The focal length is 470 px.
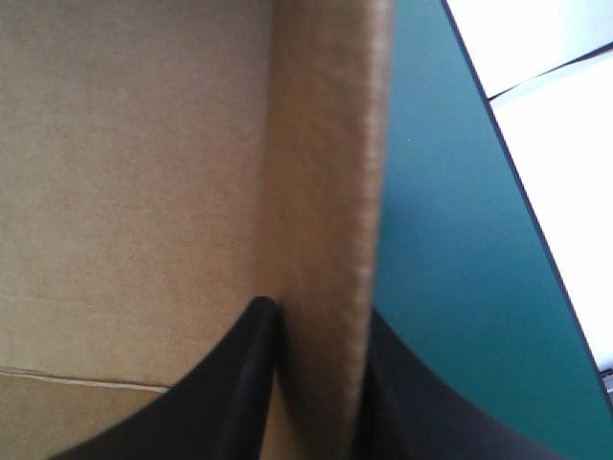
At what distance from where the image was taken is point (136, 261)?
191 mm

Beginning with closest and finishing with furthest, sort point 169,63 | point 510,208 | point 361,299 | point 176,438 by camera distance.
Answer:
1. point 176,438
2. point 361,299
3. point 169,63
4. point 510,208

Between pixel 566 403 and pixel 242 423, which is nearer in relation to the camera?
pixel 242 423

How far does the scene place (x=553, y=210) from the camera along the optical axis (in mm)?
250

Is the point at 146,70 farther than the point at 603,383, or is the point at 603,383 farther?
the point at 603,383

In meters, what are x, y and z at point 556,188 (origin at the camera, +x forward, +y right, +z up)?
(0.248, 0.131, 0.010)

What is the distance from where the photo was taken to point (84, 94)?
180mm

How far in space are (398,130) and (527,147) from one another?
75 mm

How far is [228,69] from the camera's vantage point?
0.589ft

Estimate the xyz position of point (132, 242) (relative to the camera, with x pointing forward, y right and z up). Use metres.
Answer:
(0.189, -0.069, -0.014)

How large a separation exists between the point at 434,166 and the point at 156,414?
0.179m

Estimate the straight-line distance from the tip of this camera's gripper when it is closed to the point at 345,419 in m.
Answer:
0.035

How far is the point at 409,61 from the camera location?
21.1cm

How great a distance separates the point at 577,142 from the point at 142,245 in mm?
215

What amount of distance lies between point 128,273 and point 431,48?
0.528 feet

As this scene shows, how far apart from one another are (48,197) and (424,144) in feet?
0.527

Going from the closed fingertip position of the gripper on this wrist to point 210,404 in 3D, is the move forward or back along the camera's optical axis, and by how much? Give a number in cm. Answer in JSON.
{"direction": "back", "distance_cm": 5.0}

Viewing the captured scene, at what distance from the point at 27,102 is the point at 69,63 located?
2.2cm

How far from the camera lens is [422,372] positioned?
0.085 m

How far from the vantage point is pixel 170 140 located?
0.600ft

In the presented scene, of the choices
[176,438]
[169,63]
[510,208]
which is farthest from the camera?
[510,208]

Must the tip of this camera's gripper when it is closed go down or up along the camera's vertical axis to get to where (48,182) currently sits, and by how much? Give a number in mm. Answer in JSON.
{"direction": "up", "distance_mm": 42}

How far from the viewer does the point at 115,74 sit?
0.179 metres

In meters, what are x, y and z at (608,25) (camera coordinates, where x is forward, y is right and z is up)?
(0.227, 0.145, 0.087)

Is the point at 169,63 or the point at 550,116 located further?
the point at 550,116

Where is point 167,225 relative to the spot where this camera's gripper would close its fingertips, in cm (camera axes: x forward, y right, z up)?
(6.6, -5.6, 2.5)

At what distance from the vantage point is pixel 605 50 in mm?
230
